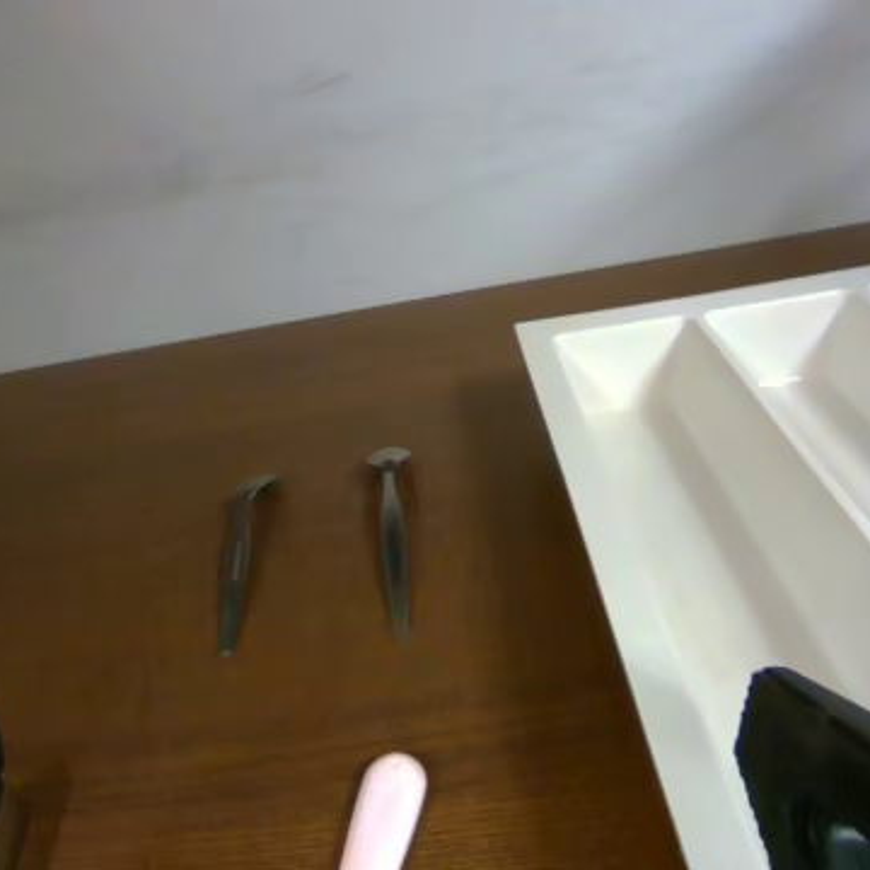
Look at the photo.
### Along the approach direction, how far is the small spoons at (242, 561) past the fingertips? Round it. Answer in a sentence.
Only counting the approach direction, the small spoons at (242, 561) is forward of the fingertip plane by 10 in.

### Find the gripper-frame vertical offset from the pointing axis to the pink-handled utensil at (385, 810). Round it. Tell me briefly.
Go 6 in down.

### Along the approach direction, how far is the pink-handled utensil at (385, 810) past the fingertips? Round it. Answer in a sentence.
Only counting the approach direction, the pink-handled utensil at (385, 810) is forward of the fingertip plane by 4 in.

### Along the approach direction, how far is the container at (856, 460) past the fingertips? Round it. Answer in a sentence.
Only counting the approach direction, the container at (856, 460) is forward of the fingertip plane by 10 in.

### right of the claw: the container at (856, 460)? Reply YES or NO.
YES

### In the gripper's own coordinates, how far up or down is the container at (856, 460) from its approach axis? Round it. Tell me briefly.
It's 4 in down.

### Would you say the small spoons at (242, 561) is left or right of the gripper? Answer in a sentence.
For alignment with the small spoons at (242, 561), the direction of travel is left.

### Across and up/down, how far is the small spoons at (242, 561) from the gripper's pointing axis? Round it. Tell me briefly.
You'd move 3 in left and 6 in down.

